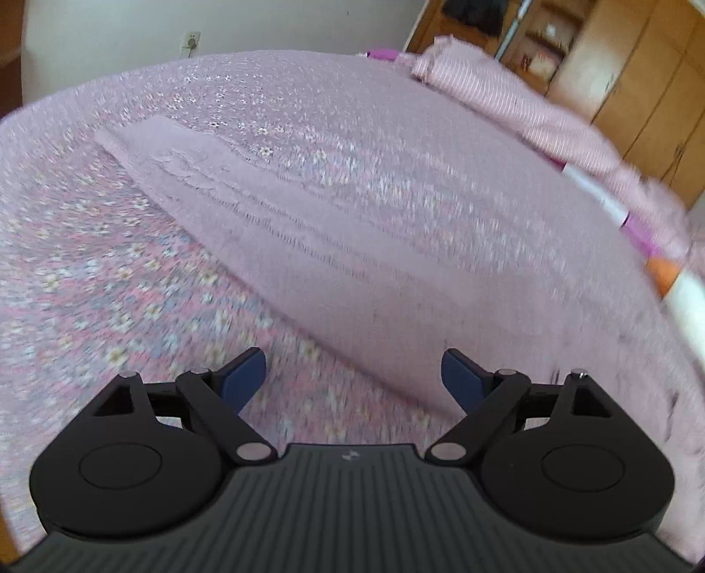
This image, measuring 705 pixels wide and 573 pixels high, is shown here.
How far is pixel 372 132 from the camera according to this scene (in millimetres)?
384

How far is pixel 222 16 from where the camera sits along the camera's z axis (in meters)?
1.136

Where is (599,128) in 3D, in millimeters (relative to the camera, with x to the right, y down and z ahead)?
(1915, -1157, 1844)

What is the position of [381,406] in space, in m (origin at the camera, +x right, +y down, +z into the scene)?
(0.014, 0.065, 0.158)

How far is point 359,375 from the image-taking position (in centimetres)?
16.5

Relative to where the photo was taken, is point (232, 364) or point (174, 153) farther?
point (174, 153)

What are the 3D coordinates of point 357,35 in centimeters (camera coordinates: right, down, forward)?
(2.4, -188.9, 208.6)

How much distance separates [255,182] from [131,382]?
0.188m

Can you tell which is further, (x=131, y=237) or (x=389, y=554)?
(x=131, y=237)

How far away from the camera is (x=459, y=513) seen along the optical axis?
0.042 meters

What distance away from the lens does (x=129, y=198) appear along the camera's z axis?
18.0cm

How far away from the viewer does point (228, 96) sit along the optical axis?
1.067 feet

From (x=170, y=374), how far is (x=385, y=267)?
0.500 ft

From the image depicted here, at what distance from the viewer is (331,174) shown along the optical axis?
0.281 metres

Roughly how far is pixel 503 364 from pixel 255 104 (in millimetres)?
363

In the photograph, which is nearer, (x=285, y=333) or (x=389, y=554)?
(x=389, y=554)

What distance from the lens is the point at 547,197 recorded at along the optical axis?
1.725ft

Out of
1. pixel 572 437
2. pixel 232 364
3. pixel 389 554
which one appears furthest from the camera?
pixel 232 364

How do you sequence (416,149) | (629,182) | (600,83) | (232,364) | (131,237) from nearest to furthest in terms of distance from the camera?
1. (232,364)
2. (131,237)
3. (416,149)
4. (629,182)
5. (600,83)

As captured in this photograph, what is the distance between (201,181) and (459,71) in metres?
0.848

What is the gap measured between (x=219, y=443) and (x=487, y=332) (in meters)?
0.204

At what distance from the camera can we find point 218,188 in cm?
21.7

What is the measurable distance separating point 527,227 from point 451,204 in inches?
5.03
